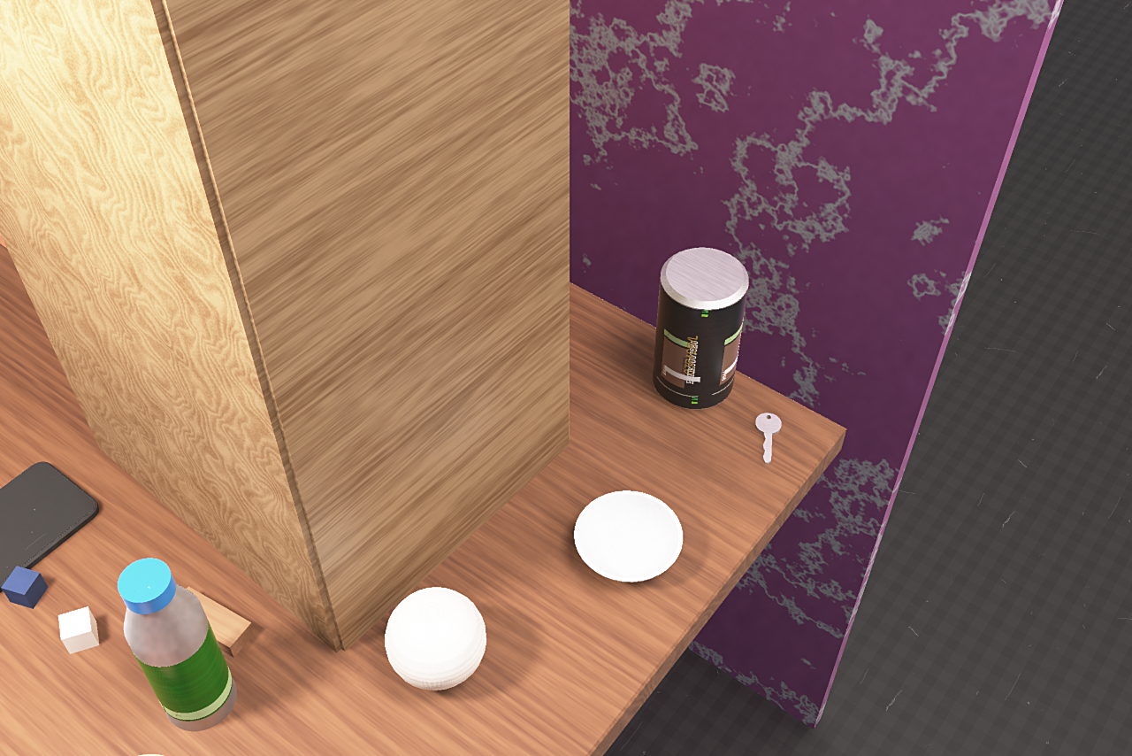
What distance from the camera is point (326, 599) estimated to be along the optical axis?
2.613ft

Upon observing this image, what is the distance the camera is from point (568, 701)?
81.9 cm

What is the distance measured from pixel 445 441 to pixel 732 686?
3.365 ft

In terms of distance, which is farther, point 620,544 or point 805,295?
point 805,295

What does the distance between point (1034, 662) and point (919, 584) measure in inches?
7.37

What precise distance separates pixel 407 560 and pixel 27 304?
1.507ft

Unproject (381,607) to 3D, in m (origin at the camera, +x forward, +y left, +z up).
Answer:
(0.854, 0.128, -0.159)

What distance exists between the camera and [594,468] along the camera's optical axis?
948 millimetres

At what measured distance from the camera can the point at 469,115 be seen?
25.65 inches

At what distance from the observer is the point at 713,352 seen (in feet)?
3.059

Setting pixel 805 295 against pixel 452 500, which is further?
pixel 805 295

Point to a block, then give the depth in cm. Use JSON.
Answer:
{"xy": [25, 587], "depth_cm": 85.6}

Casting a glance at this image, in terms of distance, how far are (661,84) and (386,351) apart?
0.514m

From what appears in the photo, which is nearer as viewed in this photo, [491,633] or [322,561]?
[322,561]

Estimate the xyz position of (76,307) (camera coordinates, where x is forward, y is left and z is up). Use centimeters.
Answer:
(77.5, 30.9, 4.4)

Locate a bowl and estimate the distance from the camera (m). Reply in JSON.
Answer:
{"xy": [628, 536], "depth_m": 0.902}

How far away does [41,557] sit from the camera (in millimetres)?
890

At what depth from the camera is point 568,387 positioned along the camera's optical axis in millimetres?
910

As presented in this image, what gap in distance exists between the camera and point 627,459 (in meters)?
0.953
